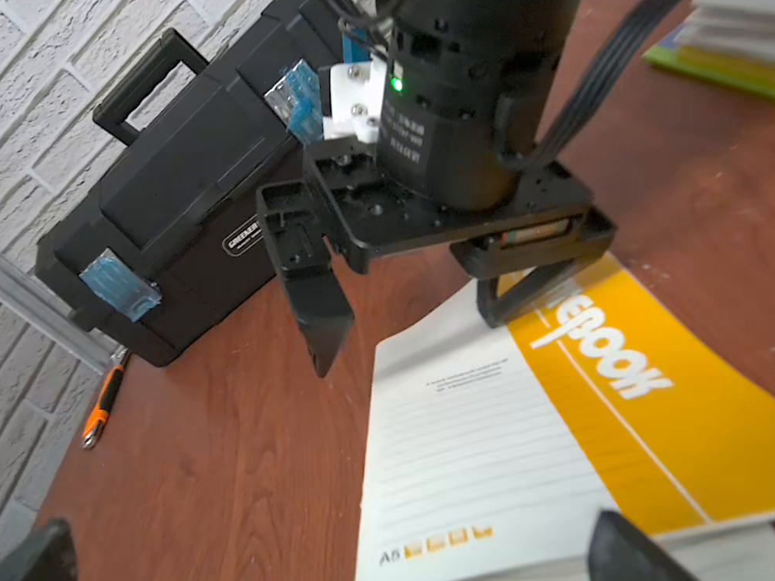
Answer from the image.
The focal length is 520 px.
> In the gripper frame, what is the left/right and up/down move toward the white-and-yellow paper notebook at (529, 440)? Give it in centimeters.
right: 8.3 centimetres, down: 8.6 centimetres
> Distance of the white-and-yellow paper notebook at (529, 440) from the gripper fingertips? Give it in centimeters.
15.6 centimetres
